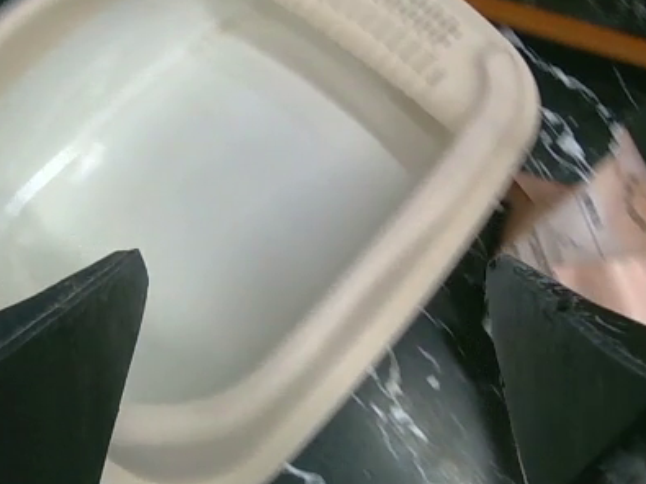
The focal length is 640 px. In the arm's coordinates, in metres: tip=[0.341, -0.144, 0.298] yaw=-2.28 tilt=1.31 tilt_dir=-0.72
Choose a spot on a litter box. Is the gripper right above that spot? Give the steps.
Litter box: pixel (246, 98)
Going straight down, the gripper lands at: (300, 373)
Gap right in the image ≈ -0.043 m
Gap up in the image ≈ 0.222 m
Image right, in the arm's axes = (cos(yaw), sin(yaw)) = (cos(-2.28), sin(-2.28)) = (-0.651, -0.759)
Image up, in the arm's axes = (-sin(yaw), cos(yaw)) = (0.759, -0.651)
Move = gap right * image right + gap up * image up = -0.043 * (-0.651, -0.759) + 0.222 * (0.759, -0.651) = (0.196, -0.112) m
Target = tip + move = (0.341, -0.144) + (0.196, -0.112) = (0.537, -0.256) m
Length of the move = sqrt(0.196^2 + (-0.112)^2) = 0.226 m
Lined up (within 0.02 m)? 0.226 >= 0.02, so no
